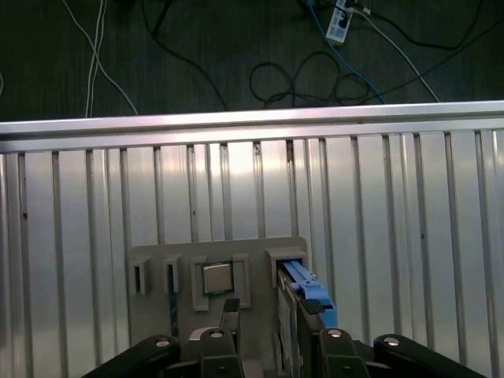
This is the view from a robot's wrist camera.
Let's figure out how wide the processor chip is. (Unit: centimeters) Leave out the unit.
3.2
